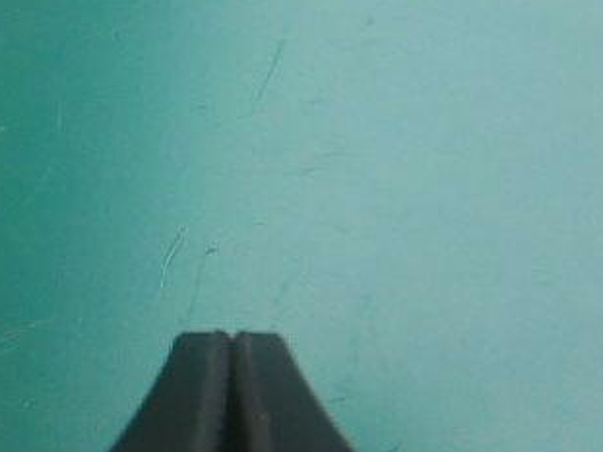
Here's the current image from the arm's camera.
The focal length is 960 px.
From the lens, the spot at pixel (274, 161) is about 35.4 cm away.
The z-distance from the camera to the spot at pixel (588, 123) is 35.4 cm.
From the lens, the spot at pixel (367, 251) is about 34.7 cm away.
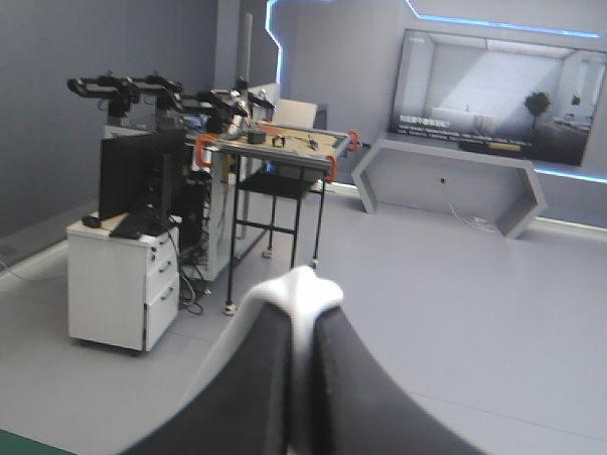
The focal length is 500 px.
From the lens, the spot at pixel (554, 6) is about 357.0 cm away.
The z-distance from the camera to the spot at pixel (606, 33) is 355.7 cm.
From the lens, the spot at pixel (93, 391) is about 198.2 cm away.
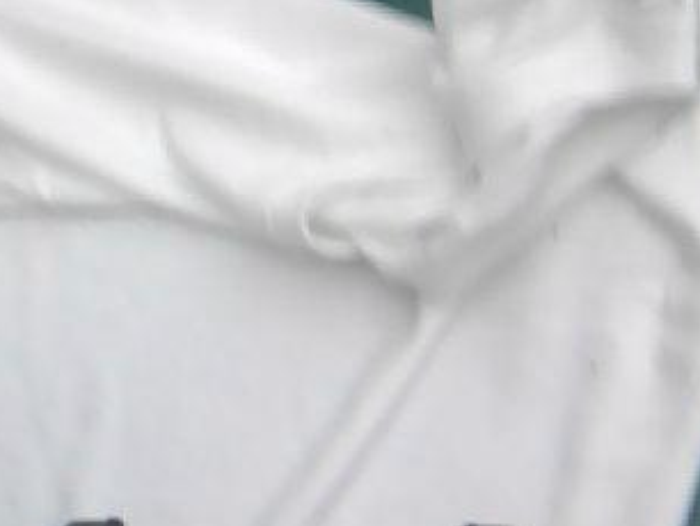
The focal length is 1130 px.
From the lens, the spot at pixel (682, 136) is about 40.7 cm away.
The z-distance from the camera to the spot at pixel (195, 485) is 42.2 cm.
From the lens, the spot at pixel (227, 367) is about 43.6 cm away.
